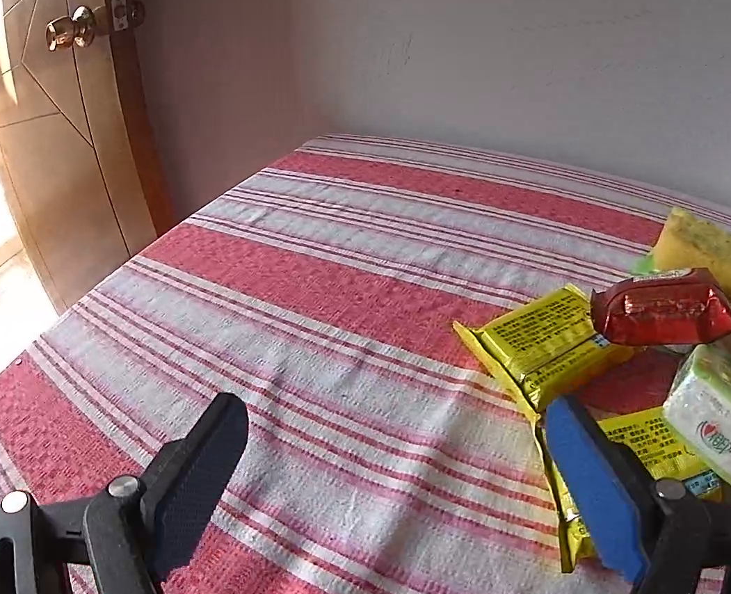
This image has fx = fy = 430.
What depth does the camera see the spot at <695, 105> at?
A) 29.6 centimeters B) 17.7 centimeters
A
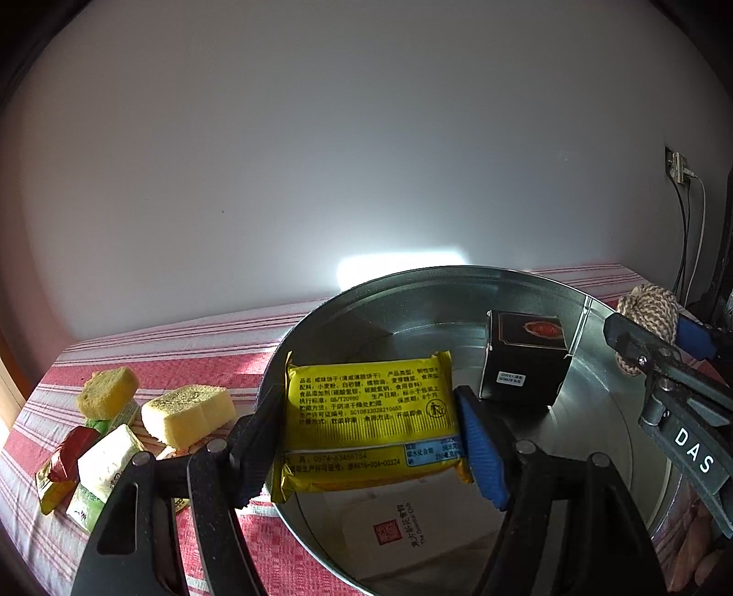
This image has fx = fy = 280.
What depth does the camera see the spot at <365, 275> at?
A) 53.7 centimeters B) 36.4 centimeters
B
